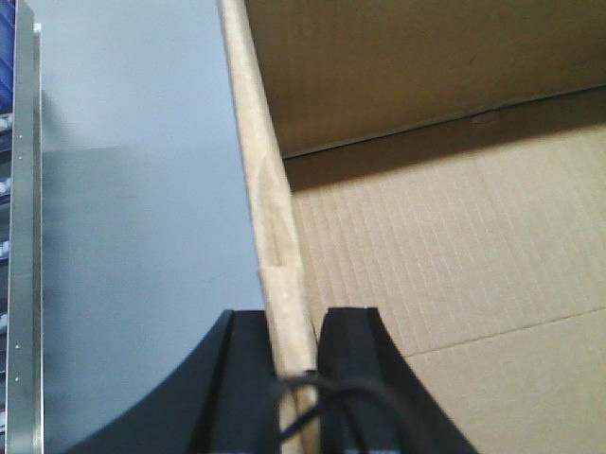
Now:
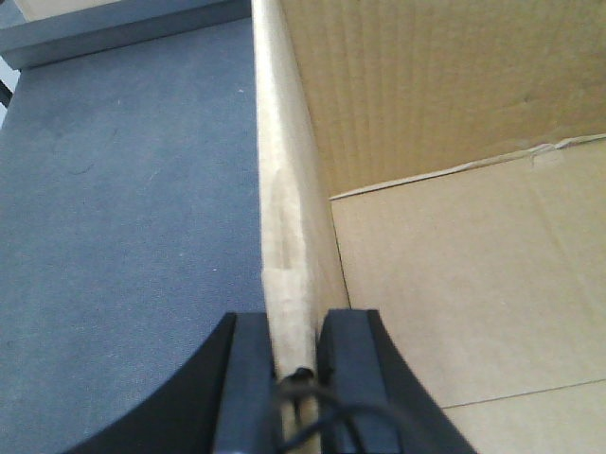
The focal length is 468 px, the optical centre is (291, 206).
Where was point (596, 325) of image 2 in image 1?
[485, 268]
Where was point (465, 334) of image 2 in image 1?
[376, 283]
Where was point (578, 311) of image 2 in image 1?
[471, 256]
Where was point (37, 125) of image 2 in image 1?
out of view
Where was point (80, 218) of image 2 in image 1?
out of view
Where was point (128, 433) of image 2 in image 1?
on the gripper
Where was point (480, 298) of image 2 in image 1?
[389, 249]
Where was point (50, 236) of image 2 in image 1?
out of view
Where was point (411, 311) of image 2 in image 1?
[329, 266]
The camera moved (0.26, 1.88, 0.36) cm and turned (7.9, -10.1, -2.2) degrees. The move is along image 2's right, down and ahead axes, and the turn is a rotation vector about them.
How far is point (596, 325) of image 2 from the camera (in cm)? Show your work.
Same point in image 1: (485, 268)
Lens distortion: small
Corrected for the turn = (485, 268) rotated by (-7.9, 10.1, 2.2) degrees = (595, 355)
Disparity in y = 355 − 325 = 30 px
Pixels from centre = 355 − 206 = 149 px
Depth = (focal length × move down − pixels from centre × move ahead) ÷ disparity = (468 × 1.88 − 149 × 0.36) ÷ 30 = (879.84 − 53.64) ÷ 30 = 826.2 ÷ 30 = 27.5 cm
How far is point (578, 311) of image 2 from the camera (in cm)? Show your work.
Same point in image 1: (471, 256)
Lens distortion: small
Corrected for the turn = (471, 256) rotated by (-7.9, 10.1, 2.2) degrees = (577, 340)
Disparity in y = 340 − 311 = 29 px
Pixels from centre = 340 − 206 = 134 px
Depth = (focal length × move down − pixels from centre × move ahead) ÷ disparity = (468 × 1.88 − 134 × 0.36) ÷ 29 = (879.84 − 48.24) ÷ 29 = 831.6 ÷ 29 = 28.7 cm
